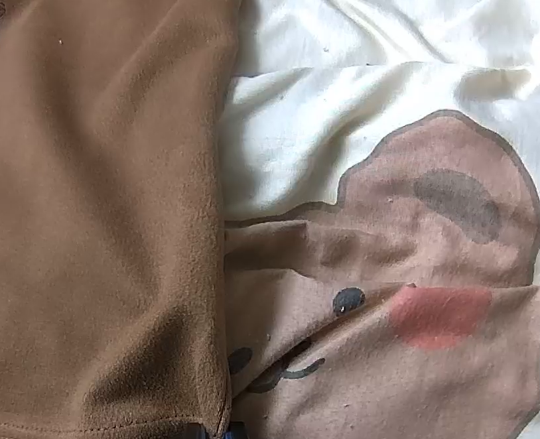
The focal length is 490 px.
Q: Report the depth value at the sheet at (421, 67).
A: Approximately 8.2 inches.
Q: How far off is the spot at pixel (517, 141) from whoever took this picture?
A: 7.0 inches.
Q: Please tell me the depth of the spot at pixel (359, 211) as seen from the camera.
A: Roughly 7.8 inches from the viewpoint.
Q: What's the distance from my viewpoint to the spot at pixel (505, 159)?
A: I'd say 7.0 inches.
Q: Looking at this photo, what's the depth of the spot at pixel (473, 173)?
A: I'd estimate 7.1 inches.
